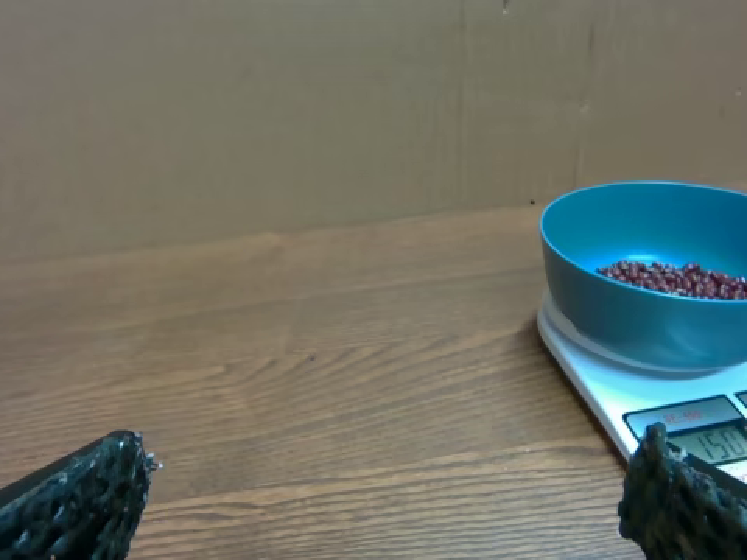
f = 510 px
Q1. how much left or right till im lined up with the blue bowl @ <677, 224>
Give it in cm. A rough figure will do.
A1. 22 cm right.

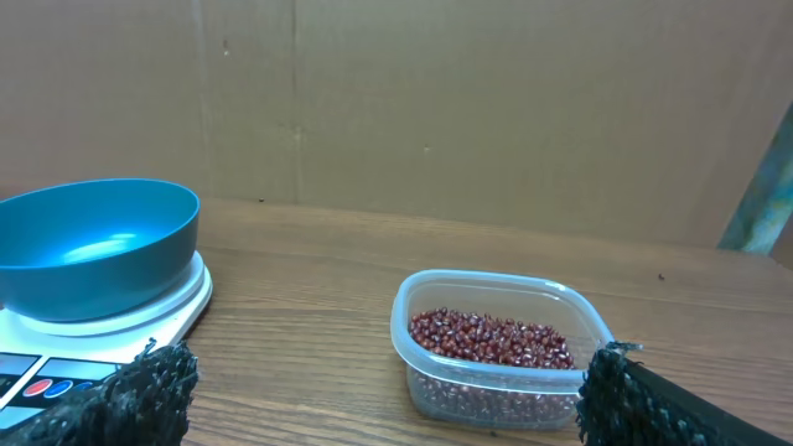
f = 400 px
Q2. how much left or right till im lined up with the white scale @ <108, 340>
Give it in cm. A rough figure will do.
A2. 22 cm left.

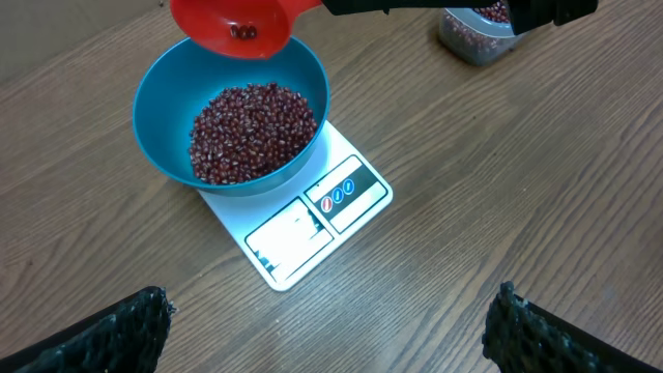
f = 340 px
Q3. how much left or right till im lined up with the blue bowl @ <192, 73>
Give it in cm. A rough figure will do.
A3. 14 cm left.

